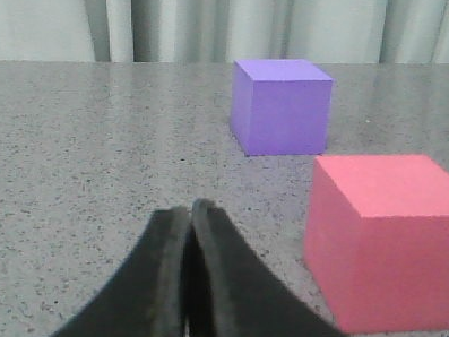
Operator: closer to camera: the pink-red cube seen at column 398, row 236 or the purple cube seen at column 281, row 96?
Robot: the pink-red cube
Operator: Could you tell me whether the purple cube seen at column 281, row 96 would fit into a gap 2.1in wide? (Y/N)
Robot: N
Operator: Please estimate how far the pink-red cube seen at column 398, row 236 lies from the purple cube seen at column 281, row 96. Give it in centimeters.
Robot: about 18cm
